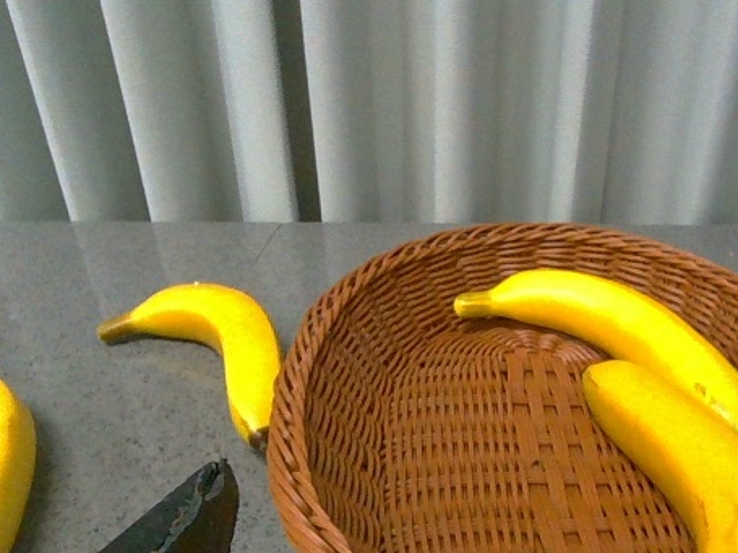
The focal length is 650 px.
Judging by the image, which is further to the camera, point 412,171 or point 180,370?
point 412,171

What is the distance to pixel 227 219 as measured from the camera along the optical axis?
2.336 feet

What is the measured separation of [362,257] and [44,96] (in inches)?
12.91

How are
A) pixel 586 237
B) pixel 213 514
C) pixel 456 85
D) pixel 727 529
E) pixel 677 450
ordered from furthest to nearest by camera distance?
pixel 456 85
pixel 586 237
pixel 677 450
pixel 727 529
pixel 213 514

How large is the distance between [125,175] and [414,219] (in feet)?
0.970

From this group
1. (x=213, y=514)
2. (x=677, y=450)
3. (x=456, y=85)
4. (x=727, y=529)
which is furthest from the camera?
(x=456, y=85)

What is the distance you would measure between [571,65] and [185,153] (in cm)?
37.7

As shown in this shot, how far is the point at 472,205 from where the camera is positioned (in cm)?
65.0

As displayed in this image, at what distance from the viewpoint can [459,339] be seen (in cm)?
40.7

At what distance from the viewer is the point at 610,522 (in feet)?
0.875

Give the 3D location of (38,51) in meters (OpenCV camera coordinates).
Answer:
(-0.290, -0.198, 0.612)

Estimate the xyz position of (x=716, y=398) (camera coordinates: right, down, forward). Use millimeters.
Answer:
(166, 58, 292)

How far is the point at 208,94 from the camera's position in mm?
661

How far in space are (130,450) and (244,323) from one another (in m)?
0.096

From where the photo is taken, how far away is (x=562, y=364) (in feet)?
1.245

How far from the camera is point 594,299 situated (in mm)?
379

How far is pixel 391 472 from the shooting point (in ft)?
0.999

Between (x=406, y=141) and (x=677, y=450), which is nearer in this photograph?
(x=677, y=450)

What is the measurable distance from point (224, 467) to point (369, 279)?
0.283m

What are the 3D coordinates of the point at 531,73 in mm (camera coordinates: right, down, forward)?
(153, -190, 612)

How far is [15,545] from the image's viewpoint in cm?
29.3

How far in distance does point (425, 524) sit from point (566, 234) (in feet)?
0.746

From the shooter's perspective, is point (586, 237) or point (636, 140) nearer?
point (586, 237)
